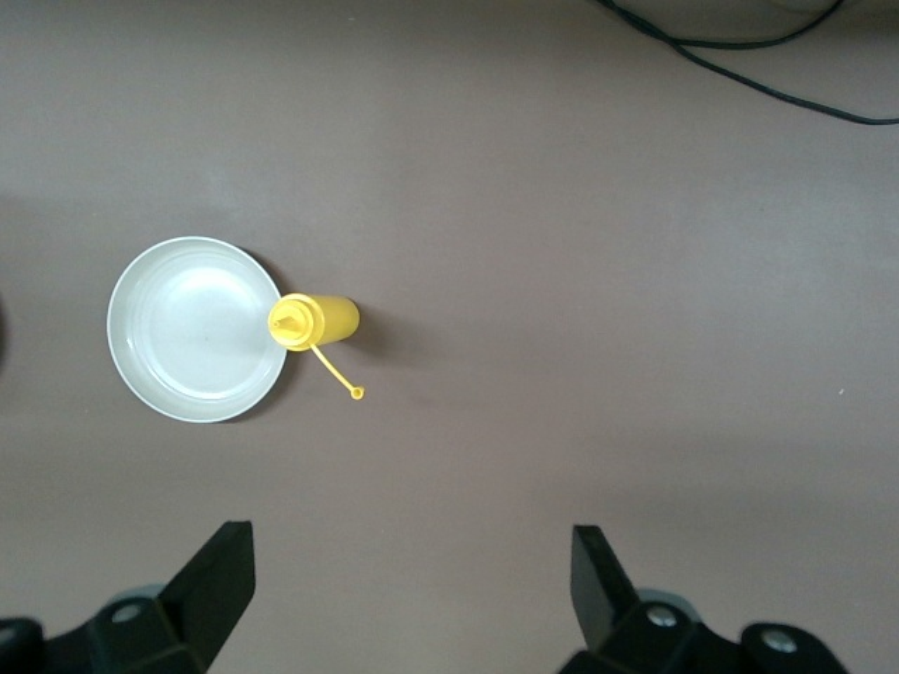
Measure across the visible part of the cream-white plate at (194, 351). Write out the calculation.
True size ≈ 19.7 cm
Opposite edges: (184, 237), (205, 421)
Size in pixels = √((205 - 184)² + (421 - 237)²) = 185 px
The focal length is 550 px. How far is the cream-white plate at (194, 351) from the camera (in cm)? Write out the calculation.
Distance = focal length · true size / size in pixels = 550 · 19.7 / 185 = 58.6 cm
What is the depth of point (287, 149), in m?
0.576
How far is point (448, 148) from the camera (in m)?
0.565
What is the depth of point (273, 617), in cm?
62.3
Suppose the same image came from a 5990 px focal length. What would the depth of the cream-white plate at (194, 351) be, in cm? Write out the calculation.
Distance = focal length · true size / size in pixels = 5990 · 19.7 / 185 = 637.9 cm
